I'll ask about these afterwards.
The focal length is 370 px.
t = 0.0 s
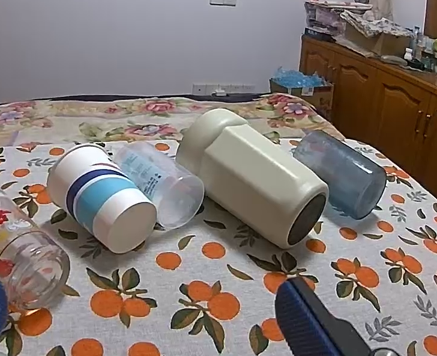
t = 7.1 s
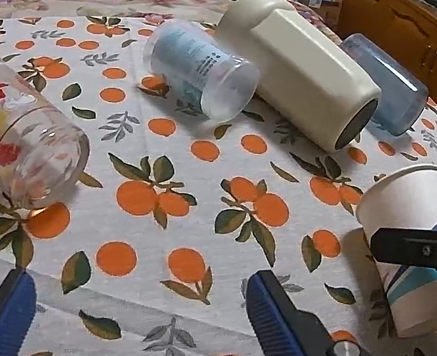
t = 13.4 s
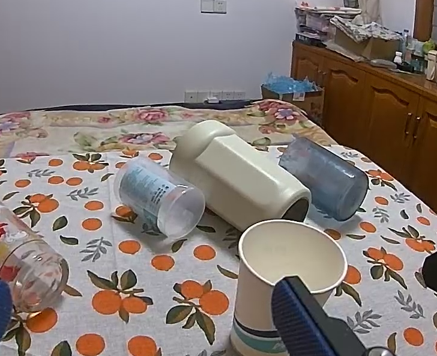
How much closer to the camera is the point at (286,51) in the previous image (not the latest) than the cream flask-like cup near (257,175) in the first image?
4 cm

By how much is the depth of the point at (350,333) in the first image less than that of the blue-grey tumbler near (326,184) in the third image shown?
31 cm

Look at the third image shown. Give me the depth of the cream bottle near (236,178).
34 cm

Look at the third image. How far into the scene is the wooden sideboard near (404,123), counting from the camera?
157 cm

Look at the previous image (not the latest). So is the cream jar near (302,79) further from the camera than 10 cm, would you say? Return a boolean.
True

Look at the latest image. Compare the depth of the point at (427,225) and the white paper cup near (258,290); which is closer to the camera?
The white paper cup near (258,290)

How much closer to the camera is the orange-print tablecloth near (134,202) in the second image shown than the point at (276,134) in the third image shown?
117 cm

